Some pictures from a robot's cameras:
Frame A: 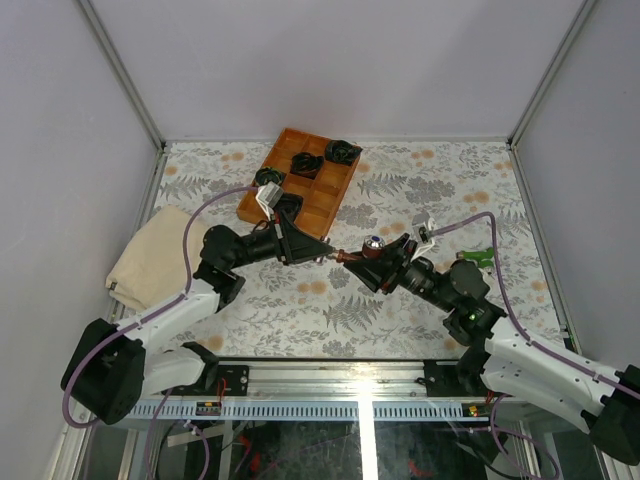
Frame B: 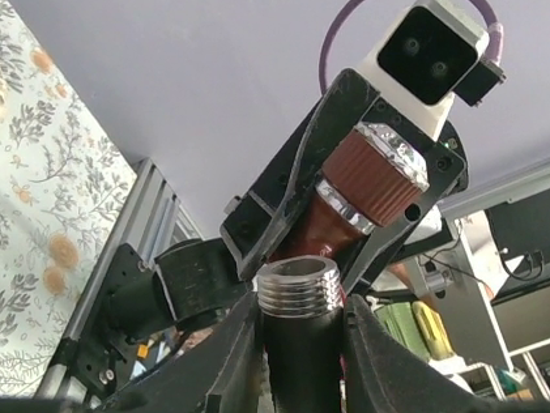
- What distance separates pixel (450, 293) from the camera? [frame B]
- 1069 mm
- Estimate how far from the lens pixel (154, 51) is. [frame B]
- 726 mm
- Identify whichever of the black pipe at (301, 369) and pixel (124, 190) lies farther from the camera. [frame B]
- pixel (124, 190)
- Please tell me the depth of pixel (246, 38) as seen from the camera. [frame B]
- 718 mm
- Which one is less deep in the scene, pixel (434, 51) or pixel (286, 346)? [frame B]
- pixel (286, 346)
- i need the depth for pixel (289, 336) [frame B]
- 118 mm
